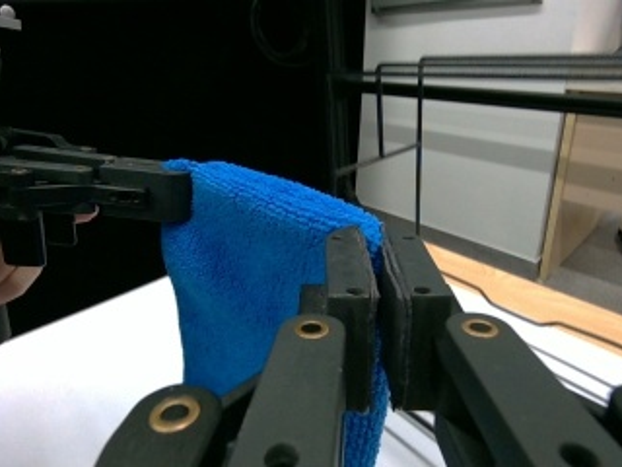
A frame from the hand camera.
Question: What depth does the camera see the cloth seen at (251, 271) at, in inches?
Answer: 6.6 inches

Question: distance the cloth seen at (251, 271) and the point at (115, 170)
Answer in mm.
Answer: 83 millimeters

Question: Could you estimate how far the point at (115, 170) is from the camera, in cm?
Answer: 19.6 centimeters

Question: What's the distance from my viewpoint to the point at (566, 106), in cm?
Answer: 95.5 centimeters

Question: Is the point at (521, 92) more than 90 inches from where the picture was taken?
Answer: nope

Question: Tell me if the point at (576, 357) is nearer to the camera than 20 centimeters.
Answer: nope

